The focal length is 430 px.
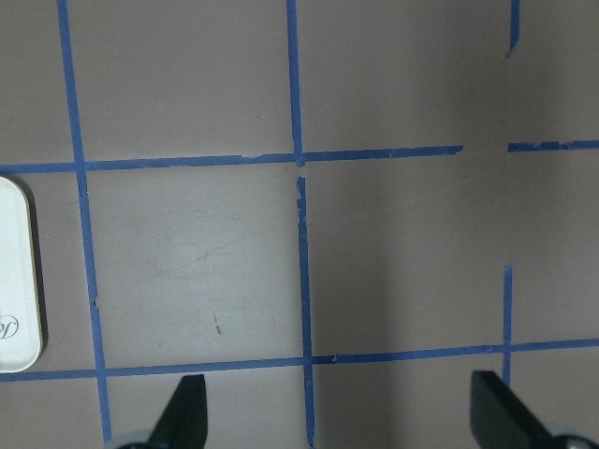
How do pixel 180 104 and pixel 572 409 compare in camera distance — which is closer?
pixel 180 104

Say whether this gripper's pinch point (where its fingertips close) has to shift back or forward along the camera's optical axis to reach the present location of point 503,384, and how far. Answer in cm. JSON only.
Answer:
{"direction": "back", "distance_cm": 2.7}

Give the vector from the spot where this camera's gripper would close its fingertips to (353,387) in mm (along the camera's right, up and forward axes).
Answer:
(48, -140, 363)

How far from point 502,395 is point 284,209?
379 millimetres

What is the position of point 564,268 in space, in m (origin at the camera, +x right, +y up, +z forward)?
(0.311, -0.054, 0.514)

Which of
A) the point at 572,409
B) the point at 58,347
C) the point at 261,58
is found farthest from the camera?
the point at 572,409

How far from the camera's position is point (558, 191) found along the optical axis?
1.646 feet

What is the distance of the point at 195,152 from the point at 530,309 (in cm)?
43.4

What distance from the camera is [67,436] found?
0.516 m

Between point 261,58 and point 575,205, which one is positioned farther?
point 575,205

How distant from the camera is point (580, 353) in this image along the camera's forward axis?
53.0 centimetres

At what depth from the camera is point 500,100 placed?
48.5 cm

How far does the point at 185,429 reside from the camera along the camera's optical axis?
121 mm

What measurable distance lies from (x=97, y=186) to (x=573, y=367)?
0.604 metres

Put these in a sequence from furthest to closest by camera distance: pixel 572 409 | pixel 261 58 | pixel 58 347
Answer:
1. pixel 572 409
2. pixel 58 347
3. pixel 261 58

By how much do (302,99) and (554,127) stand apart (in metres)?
0.288

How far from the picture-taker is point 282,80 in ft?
1.549

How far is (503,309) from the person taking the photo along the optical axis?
1.700ft

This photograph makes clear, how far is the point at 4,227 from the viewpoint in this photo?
1.564ft

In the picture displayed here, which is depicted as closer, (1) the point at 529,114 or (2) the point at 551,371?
(1) the point at 529,114

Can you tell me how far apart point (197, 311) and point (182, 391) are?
385 mm

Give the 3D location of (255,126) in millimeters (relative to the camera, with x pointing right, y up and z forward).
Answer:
(-53, 107, 477)

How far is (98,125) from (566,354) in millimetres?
611

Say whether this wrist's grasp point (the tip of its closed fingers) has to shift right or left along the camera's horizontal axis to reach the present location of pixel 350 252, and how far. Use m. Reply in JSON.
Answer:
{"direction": "right", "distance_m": 0.042}

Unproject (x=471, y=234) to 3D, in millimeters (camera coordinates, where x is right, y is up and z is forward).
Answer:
(195, -12, 504)

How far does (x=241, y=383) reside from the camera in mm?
517

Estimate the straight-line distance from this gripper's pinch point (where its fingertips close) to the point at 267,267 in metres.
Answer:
0.343
